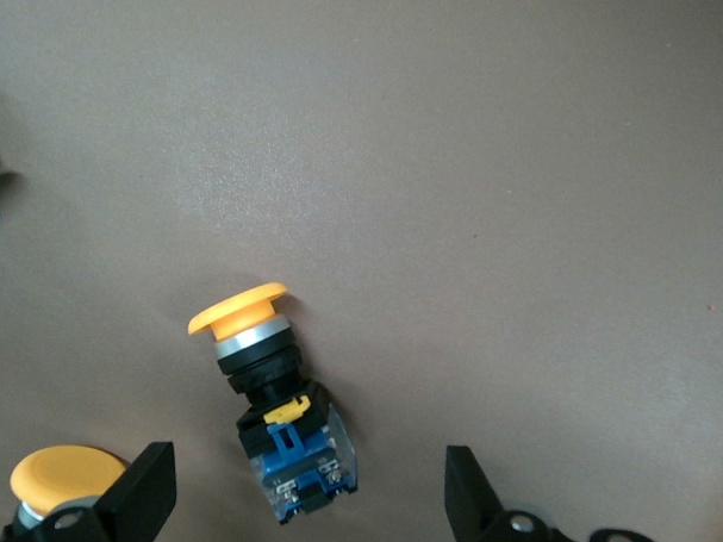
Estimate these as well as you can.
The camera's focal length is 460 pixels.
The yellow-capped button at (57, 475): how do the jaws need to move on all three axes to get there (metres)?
Left by 0.093 metres, down by 0.008 metres and forward by 0.001 metres.
